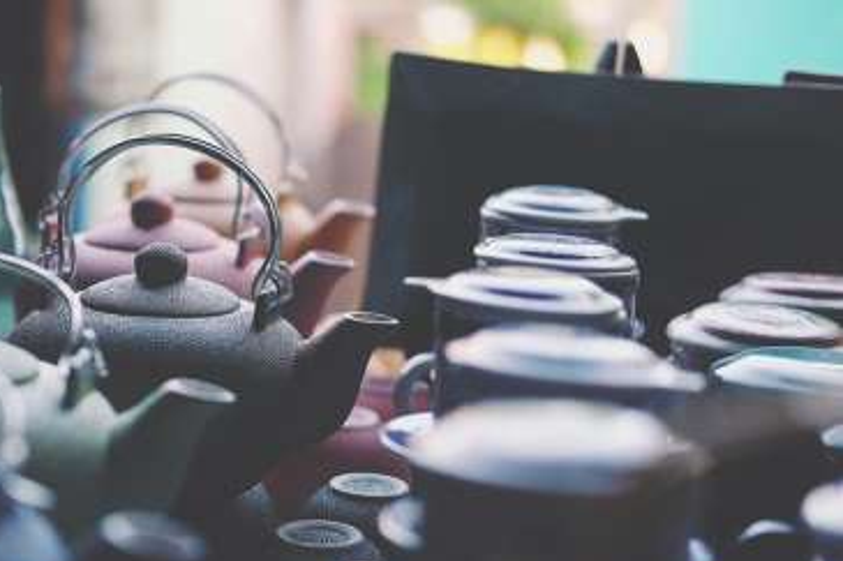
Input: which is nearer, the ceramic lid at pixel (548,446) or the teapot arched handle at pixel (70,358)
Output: The ceramic lid, I think.
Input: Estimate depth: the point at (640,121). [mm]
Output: The point at (640,121) sits about 1246 mm away.
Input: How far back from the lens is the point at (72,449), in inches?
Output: 33.3 in from the camera.
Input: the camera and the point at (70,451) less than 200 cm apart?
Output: yes
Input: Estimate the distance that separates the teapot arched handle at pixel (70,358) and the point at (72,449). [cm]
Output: Looks like 4.3 cm.
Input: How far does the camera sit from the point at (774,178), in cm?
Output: It's about 122.3 cm away.
